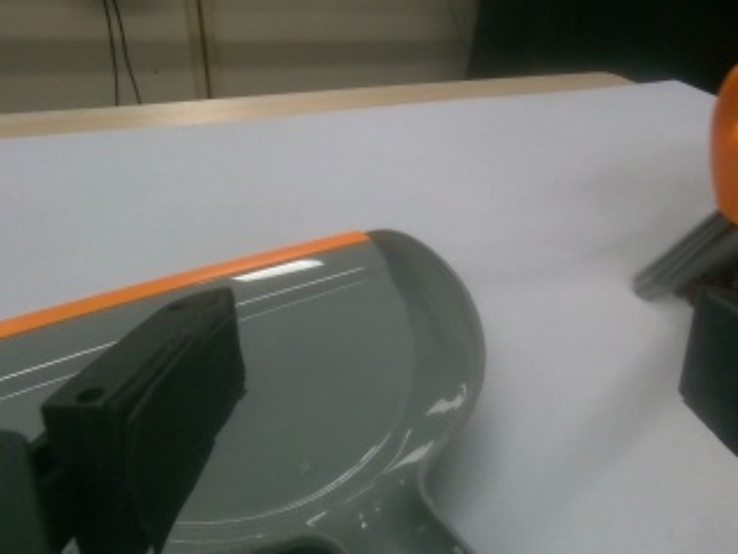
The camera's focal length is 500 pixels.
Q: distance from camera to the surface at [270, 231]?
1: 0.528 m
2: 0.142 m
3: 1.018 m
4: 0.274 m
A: 4
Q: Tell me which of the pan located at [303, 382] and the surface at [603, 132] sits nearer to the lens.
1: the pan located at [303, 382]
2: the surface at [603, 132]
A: 1
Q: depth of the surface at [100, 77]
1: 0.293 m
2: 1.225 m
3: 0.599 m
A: 2
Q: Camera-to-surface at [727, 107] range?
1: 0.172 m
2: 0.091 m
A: 1
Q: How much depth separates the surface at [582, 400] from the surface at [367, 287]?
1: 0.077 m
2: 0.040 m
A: 2
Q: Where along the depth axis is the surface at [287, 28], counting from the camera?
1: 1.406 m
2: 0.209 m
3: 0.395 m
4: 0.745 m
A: 1
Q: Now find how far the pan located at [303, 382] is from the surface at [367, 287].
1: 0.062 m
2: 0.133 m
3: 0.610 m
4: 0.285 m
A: 1
